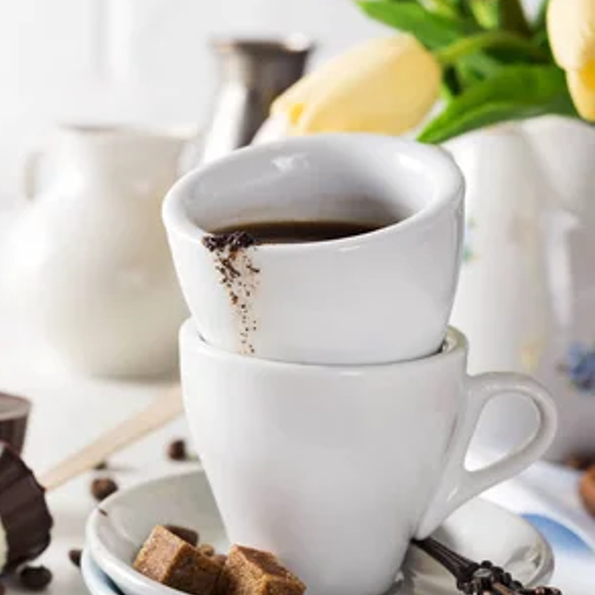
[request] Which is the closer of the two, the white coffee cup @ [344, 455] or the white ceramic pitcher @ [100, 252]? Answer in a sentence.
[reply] The white coffee cup is closest.
